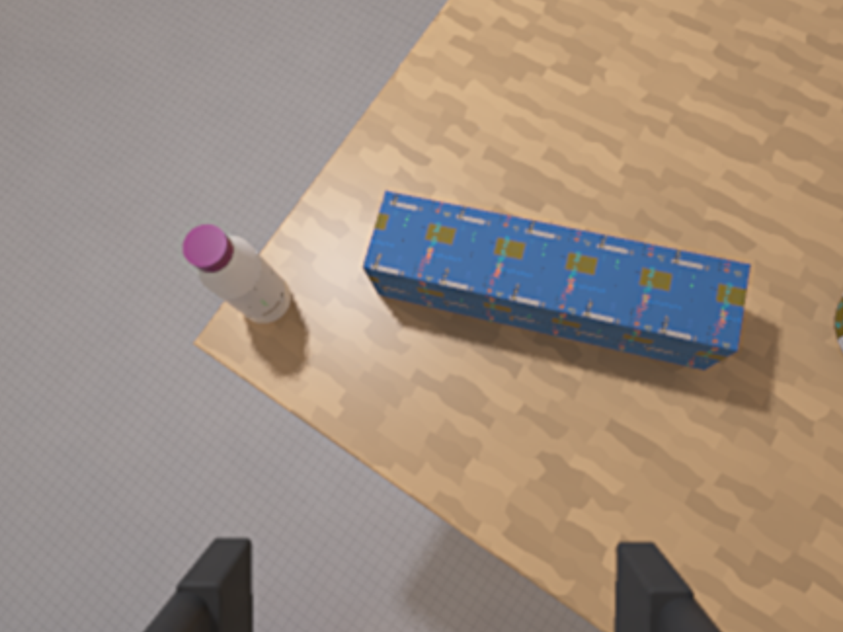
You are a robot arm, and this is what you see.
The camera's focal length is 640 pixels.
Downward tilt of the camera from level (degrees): 74°
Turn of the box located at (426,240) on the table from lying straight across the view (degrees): 15°
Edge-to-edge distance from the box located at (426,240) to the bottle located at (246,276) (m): 0.073 m
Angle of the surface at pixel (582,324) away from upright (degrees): 1°
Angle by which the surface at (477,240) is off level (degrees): 0°
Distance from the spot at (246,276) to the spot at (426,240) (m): 0.128 m
